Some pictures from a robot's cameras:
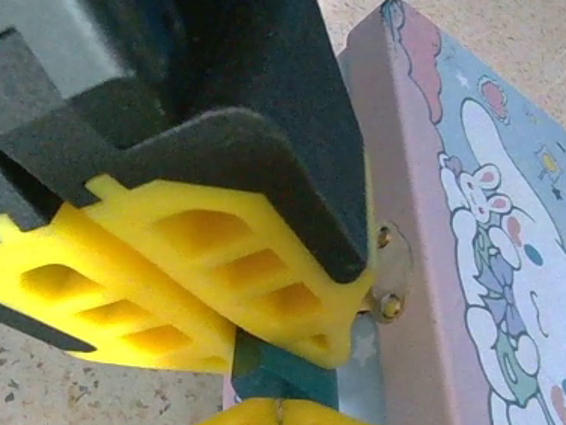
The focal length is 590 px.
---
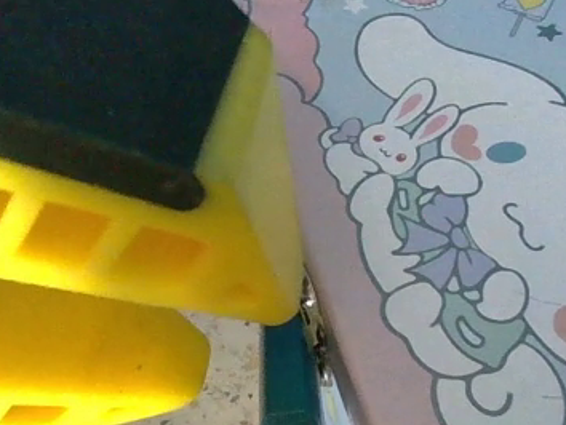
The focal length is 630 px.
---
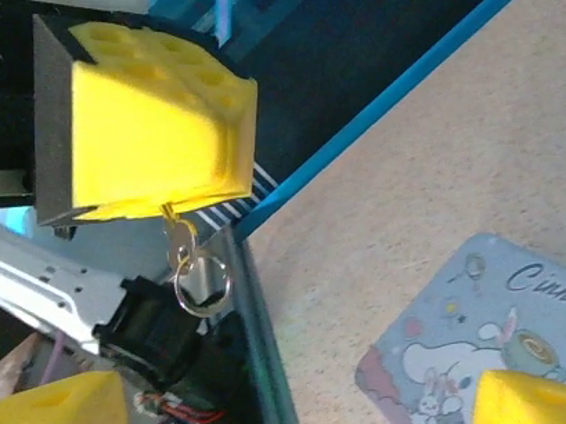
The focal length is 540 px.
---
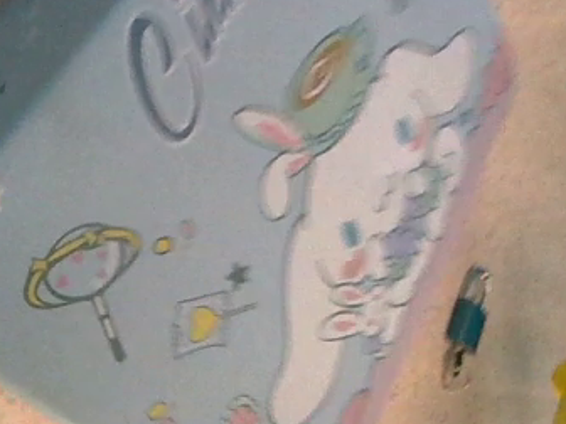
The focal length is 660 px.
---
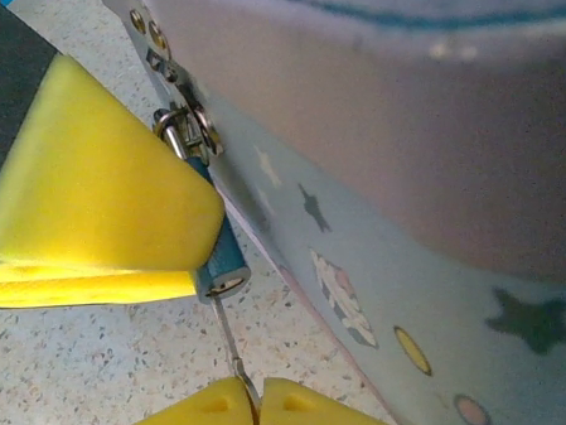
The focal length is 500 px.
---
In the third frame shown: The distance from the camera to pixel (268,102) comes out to 77.1 cm.
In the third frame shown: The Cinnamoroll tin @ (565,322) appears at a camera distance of 27.1 cm.
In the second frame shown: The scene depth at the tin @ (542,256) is 9.8 cm.
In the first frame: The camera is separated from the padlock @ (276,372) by 9.7 cm.
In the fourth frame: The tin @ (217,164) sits 12.8 cm from the camera.
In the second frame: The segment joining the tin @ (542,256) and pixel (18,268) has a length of 7.6 cm.
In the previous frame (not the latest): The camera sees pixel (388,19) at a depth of 16.8 cm.
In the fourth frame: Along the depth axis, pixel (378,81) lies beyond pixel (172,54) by 4.9 cm.
